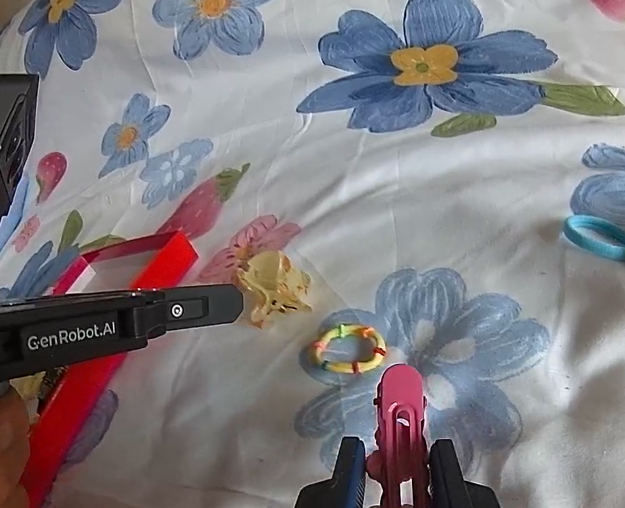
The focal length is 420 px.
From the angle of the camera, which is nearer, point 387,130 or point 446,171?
point 446,171

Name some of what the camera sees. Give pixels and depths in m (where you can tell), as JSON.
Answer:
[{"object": "multicoloured hair tie", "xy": [348, 349]}, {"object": "pink hair clip", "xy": [403, 454], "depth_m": 0.107}, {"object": "blue hair tie", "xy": [601, 239]}]

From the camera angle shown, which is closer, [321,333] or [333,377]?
[333,377]

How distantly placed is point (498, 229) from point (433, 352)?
8.1cm

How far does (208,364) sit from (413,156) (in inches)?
7.82

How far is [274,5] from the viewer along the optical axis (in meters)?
0.476

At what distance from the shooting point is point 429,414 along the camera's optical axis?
149 mm

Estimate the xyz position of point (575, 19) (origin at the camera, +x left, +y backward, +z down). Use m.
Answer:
(-0.288, -0.373, -0.306)

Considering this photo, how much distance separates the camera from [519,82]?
353 millimetres

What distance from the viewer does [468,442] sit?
0.132m

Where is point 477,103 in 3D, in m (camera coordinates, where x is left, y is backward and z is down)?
(-0.144, -0.349, -0.146)

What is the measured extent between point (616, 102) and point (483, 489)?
0.371 metres

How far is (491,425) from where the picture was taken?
133 millimetres

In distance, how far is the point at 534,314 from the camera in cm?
16.2

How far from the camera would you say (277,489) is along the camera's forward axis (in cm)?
14.5

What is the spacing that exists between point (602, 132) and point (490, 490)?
0.978ft

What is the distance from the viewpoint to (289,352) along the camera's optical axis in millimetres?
203

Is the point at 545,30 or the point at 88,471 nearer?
the point at 88,471
